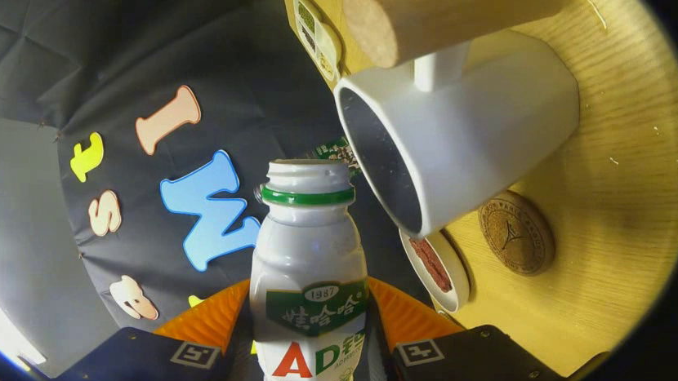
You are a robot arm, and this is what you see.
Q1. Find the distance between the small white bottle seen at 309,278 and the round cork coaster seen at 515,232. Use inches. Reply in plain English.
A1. That's roughly 7.4 inches.

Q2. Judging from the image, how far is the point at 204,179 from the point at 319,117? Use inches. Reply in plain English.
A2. Best guess: 16.8 inches.

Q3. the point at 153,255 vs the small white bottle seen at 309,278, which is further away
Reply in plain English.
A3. The point at 153,255 sits farther back.

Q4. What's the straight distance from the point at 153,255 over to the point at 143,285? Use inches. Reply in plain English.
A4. 7.0 inches or so.

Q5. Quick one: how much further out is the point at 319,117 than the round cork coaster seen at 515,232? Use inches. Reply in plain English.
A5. by 22.7 inches

